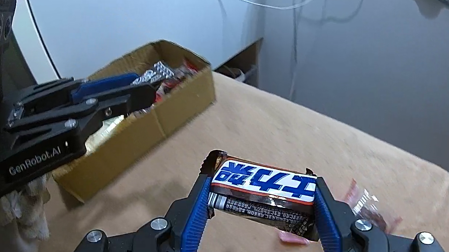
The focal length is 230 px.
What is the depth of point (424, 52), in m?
0.466
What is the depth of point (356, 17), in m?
0.536
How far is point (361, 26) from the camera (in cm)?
54.2
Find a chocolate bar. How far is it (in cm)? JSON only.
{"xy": [270, 195], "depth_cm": 10.2}
